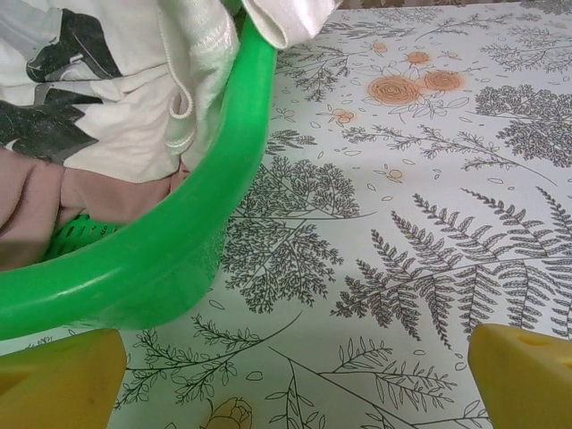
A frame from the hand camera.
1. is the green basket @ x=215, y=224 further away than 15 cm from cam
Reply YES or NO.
NO
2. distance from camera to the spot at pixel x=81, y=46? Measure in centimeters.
24.2 cm
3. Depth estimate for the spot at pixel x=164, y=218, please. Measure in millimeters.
81 mm
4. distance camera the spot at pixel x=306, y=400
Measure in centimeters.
14.1 cm
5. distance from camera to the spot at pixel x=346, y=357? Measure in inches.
5.9 in
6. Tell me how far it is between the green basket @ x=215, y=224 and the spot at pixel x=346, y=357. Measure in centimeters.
9.8 cm
